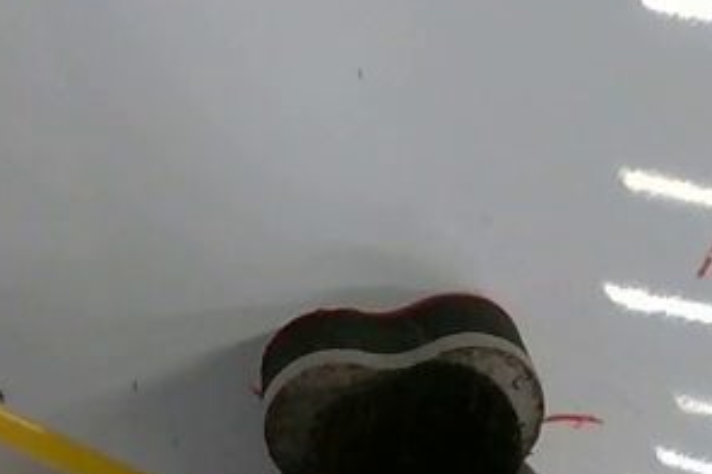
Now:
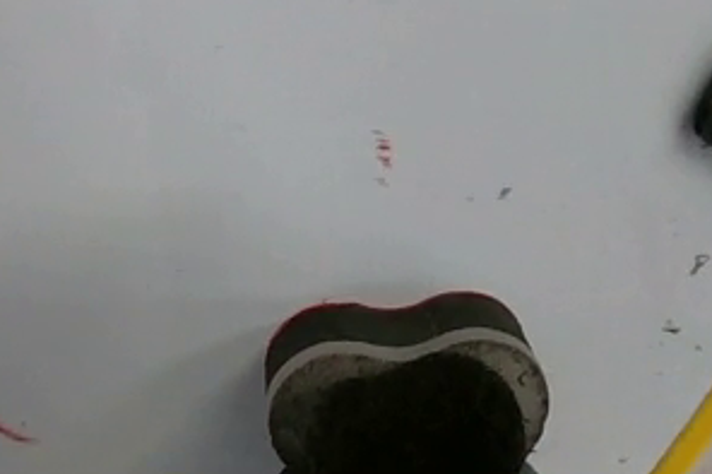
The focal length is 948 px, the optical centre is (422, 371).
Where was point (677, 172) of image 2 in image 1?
out of view
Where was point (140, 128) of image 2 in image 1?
[568, 208]
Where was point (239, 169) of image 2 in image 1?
[623, 254]
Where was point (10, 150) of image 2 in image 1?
[458, 204]
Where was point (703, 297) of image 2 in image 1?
out of view
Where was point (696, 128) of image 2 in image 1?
out of view
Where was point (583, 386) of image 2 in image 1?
out of view
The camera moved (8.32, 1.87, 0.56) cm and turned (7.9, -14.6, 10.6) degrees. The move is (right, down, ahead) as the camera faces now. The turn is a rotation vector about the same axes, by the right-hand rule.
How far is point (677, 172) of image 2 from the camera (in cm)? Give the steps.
Match in image 1: out of view, so can't triangulate
Estimated depth ≈ 12.8 cm
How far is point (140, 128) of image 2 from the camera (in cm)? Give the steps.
Match in image 1: (568, 208)
Lens distortion: small
Corrected for the turn = (568, 208) rotated by (-7.9, 14.6, -10.6) degrees = (802, 285)
Shift in x = 802 − 140 = 662 px
Pixels from centre = 802 − 422 = 380 px
Depth = (focal length × move right − pixels from centre × move ahead) ÷ shift = (948 × 8.32 − 380 × 0.56) ÷ 662 = (7887.36 − 212.8) ÷ 662 = 7674.56 ÷ 662 = 11.6 cm
